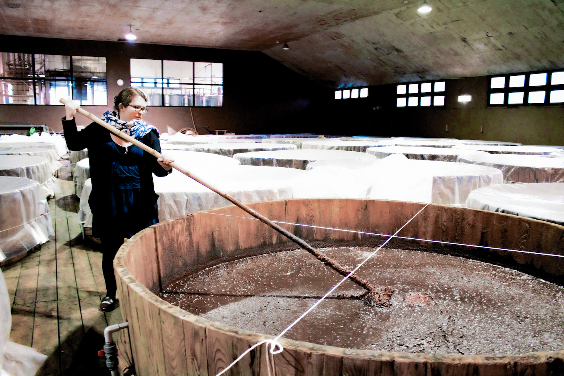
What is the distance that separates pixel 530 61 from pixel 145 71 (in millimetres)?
12459

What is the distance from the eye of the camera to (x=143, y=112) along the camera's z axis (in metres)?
2.48

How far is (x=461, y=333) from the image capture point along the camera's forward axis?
1562 millimetres

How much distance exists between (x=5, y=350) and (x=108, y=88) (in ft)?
46.1

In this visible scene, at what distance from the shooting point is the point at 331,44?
12.9m

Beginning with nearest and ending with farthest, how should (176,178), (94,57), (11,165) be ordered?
(176,178), (11,165), (94,57)

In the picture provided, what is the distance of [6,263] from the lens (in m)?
3.54

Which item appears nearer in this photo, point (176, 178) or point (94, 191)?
point (94, 191)

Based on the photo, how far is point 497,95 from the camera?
11.0m

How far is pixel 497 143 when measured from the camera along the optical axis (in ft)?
27.9

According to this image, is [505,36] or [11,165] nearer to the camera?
[11,165]

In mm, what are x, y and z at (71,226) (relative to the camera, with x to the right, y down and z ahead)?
(-2596, 472, 4891)

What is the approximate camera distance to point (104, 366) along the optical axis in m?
2.13

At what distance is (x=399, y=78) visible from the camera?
1344cm

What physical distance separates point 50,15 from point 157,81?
4.47m

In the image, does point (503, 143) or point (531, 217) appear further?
point (503, 143)

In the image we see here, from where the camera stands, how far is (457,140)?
31.4ft

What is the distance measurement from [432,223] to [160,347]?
1935 mm

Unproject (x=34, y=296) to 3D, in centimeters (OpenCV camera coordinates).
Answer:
(-185, 81, 296)

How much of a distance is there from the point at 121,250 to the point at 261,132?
15.8 meters

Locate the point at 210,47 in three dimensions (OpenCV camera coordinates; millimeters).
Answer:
(-2806, -5487, 15477)

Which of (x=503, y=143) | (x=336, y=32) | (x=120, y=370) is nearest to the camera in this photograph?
(x=120, y=370)

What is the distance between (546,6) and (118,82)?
12.9 metres
